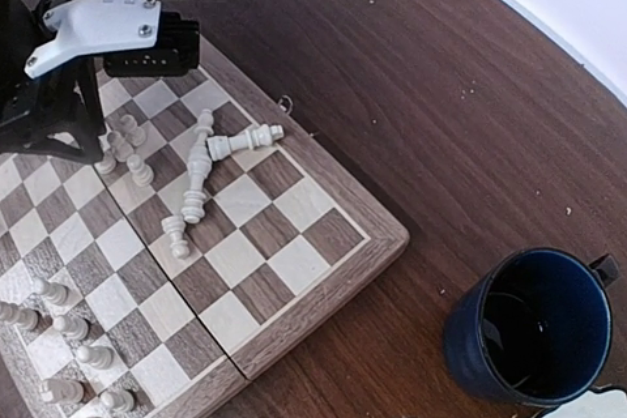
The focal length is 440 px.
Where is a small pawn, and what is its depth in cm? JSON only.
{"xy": [140, 170], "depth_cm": 31.2}
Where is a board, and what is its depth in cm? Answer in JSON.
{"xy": [290, 238], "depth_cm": 29.4}
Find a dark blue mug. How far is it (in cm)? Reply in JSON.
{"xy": [529, 333], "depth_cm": 27.4}
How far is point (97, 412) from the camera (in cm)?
24.8
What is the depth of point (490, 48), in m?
0.40
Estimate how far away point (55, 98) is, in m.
0.21
